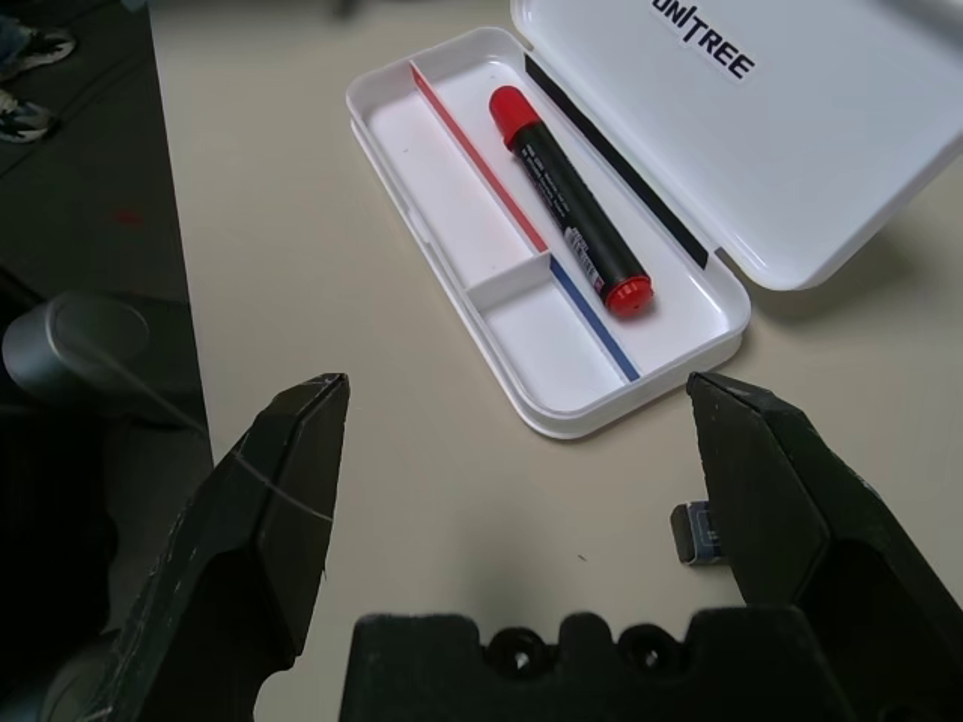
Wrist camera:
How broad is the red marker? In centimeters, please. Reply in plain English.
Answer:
The red marker measures 1.6 cm across.
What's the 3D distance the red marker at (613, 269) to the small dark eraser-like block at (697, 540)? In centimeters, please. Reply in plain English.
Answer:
The red marker at (613, 269) and the small dark eraser-like block at (697, 540) sit about 9.3 cm from each other.
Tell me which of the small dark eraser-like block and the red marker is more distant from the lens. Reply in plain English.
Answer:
Of the small dark eraser-like block and the red marker, the one farther from the camera is the red marker.
